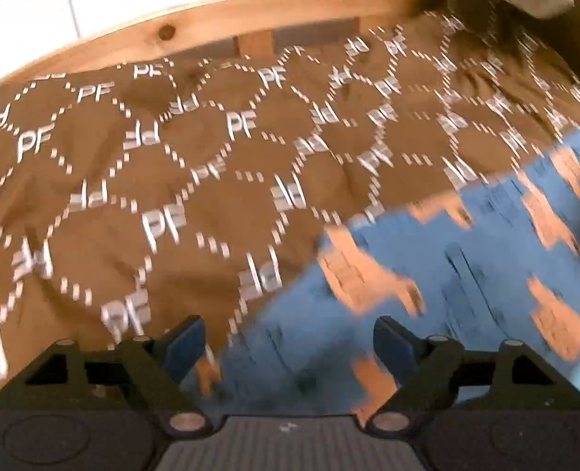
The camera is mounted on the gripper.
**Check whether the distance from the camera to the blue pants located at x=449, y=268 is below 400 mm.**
Yes.

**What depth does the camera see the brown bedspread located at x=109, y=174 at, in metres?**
It's about 0.247 m away.

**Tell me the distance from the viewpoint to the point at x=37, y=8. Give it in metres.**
0.270 m, roughly.

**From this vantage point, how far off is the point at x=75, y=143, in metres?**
The point at x=75, y=143 sits about 0.232 m away.

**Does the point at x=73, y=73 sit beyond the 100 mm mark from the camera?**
Yes.

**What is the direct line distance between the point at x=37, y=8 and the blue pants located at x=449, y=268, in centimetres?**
Around 52.9 cm.

